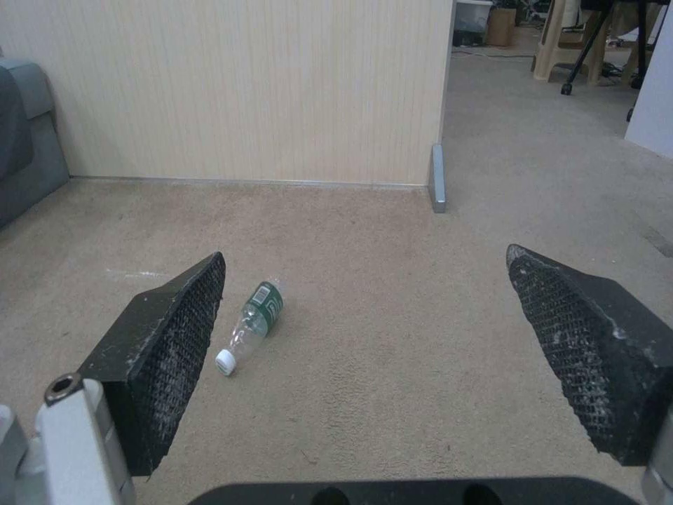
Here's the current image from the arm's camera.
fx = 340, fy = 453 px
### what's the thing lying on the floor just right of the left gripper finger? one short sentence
It's a clear bottle with a green label and a white cap.

### Depth reading at the bottle @ x=254, y=325? Give it in cm.
around 63.4 centimetres

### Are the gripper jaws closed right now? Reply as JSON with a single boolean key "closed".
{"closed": false}

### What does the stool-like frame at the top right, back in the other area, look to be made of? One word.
Wood

### 70 centimetres — is pixel x=648, y=160 closer than that to the camera? (Y/N)
N

